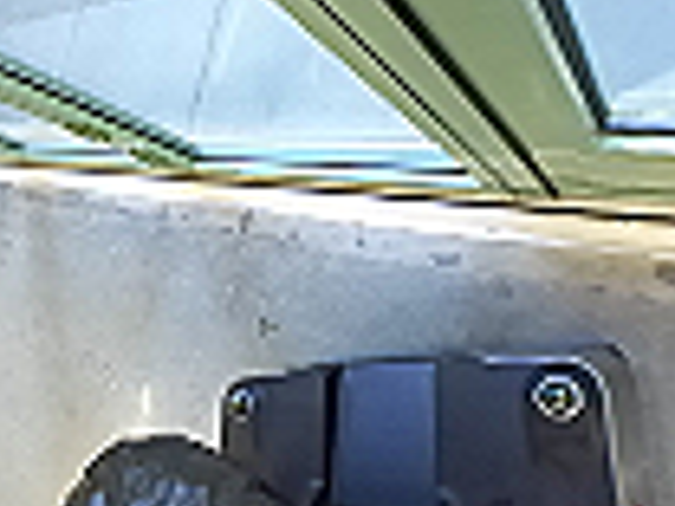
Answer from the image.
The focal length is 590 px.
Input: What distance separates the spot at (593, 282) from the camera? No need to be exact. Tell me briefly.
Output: 1.0 metres, roughly.
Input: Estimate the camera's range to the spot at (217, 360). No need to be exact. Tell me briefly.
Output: Roughly 1.4 metres from the viewpoint.
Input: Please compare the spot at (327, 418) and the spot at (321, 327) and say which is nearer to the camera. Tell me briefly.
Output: Closer: the spot at (327, 418)
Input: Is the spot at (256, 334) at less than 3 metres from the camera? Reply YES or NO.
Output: YES
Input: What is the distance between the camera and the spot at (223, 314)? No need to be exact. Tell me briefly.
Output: 1.4 metres or so.
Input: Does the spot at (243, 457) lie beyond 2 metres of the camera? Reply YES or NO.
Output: NO
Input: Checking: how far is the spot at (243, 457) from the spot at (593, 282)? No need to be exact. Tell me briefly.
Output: ~0.7 metres
